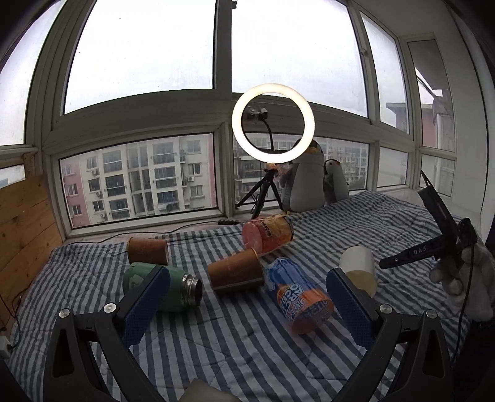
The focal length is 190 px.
In this picture, how far from the camera is the striped bedspread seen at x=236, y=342? In centimeters, please.
=> 21.2
How much distance separates the camera from the brown paper cup seen at x=239, y=271? In centimeters, please.
=> 29.3
Before I do anything, I need to know how wide the brown paper cup seen at x=239, y=271 is. In centimeters, please.
=> 8.5
